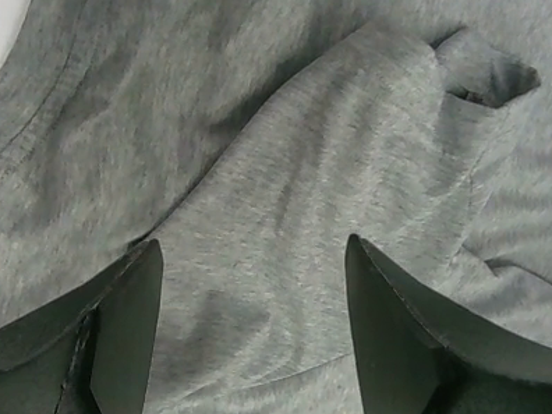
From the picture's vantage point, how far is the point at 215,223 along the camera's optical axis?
241 mm

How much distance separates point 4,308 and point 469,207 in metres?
0.23

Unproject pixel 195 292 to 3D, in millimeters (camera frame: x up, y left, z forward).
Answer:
(-39, 37, 252)

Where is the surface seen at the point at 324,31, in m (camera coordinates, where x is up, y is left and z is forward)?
(0.073, -0.020, 0.225)

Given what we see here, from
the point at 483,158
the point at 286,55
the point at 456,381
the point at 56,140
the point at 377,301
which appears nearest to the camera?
the point at 456,381

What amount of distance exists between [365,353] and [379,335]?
1.6cm

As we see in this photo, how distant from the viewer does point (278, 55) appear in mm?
221

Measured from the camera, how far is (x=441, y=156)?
0.853 ft

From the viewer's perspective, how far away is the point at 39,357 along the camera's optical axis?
72mm

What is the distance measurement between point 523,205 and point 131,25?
9.42 inches

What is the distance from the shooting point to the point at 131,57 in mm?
198

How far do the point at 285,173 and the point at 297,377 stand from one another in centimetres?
12.2

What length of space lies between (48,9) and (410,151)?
16.3cm

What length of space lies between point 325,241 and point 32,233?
13.4 cm

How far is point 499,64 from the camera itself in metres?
0.27

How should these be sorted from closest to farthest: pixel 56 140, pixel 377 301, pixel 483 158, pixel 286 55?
pixel 377 301
pixel 56 140
pixel 286 55
pixel 483 158

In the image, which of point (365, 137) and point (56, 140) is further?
point (365, 137)

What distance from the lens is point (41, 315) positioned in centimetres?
9.2

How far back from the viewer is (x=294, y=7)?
0.21 metres

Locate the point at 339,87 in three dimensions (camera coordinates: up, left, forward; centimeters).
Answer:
(4.9, -2.6, 22.2)

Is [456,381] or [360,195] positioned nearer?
[456,381]

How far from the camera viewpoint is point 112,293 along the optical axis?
102mm

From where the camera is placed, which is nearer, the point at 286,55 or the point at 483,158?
the point at 286,55
